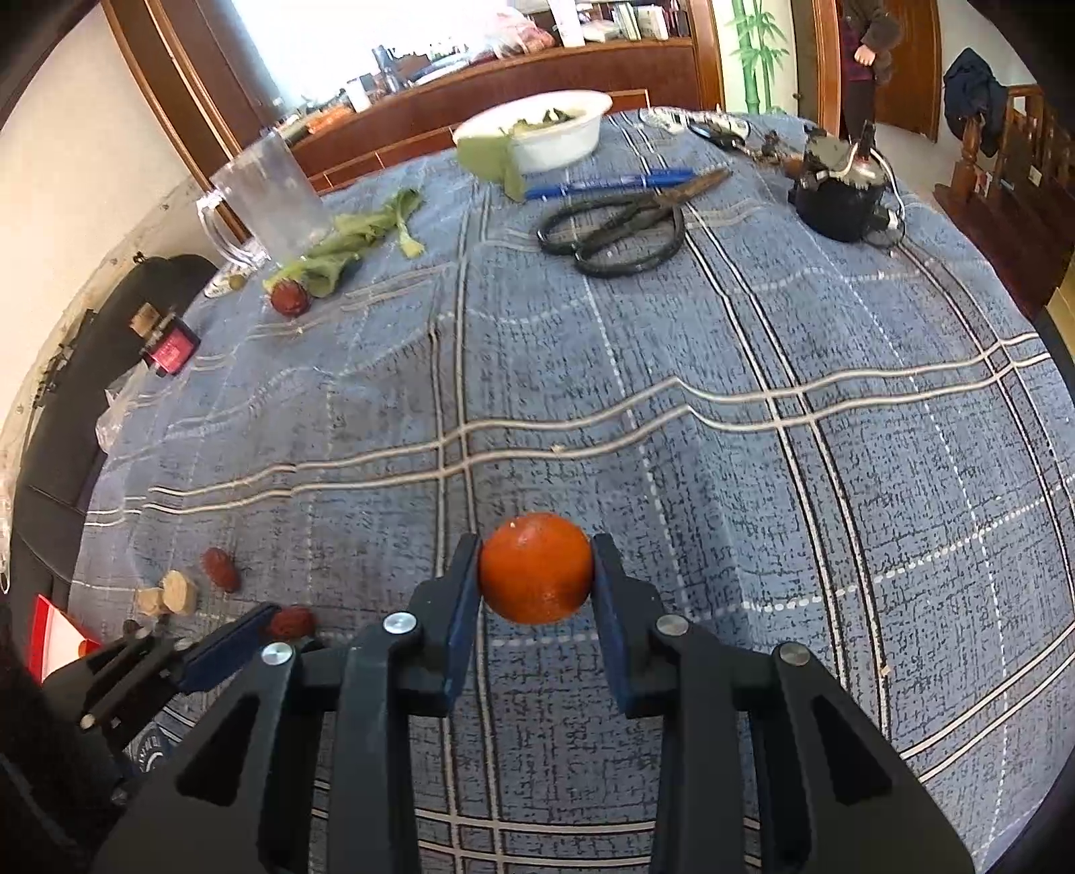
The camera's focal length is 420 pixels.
**Could you tell me the width of the small orange?**
Something like 3.0 cm.

**From the camera's point of view, which is nearer: the blue pen or the blue plaid cloth?**
The closer one is the blue plaid cloth.

**Of the two, the small motor and the white bowl, which is closest to the camera?**
The small motor, it seems.

**How do the red fruit at pixel (x=289, y=298) and the small orange compare, which is closer to the camera?**
The small orange, I think.

